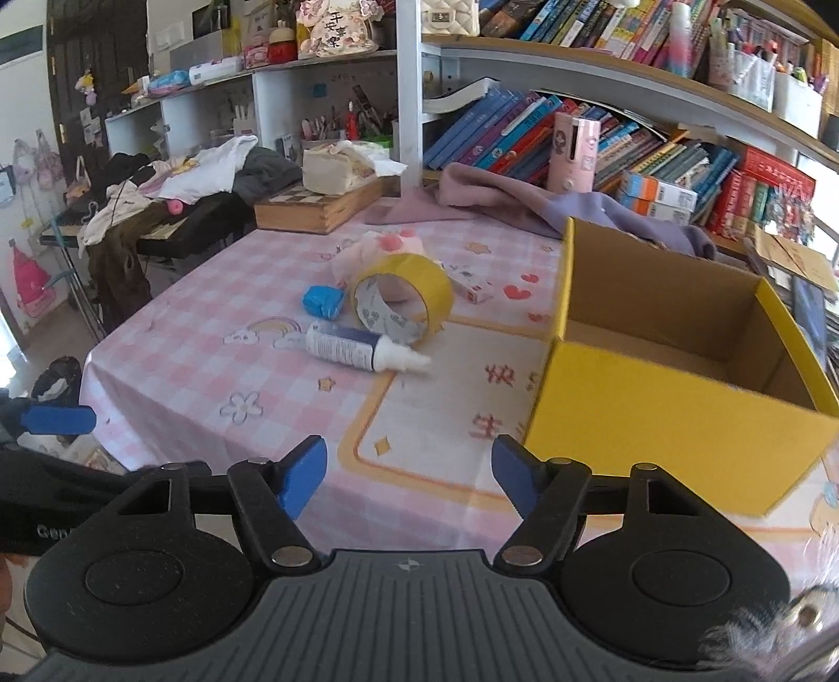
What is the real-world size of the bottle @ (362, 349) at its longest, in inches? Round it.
5 inches

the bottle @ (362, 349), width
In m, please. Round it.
0.03 metres

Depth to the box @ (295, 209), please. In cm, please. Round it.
60 centimetres

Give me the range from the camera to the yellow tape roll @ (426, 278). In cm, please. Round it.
34 centimetres

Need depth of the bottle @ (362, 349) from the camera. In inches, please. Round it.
13 inches

